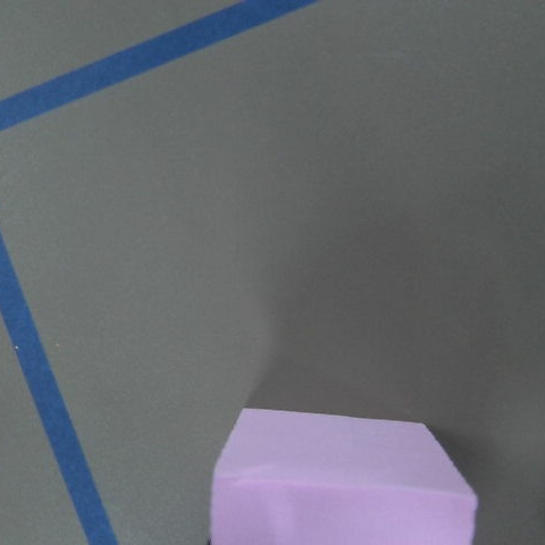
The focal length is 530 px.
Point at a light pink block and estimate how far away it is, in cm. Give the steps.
Pixel: (303, 477)
Opposite edges: (214, 476), (461, 476)
Size in pixels = 461 - 214 = 247 px
Physical size: about 6.5 cm
Distance from the camera = focal length * physical size / size in pixels = 530 * 6.5 / 247 = 13.9 cm
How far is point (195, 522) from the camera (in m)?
0.190
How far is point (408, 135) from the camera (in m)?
0.183
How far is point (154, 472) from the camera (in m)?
0.190
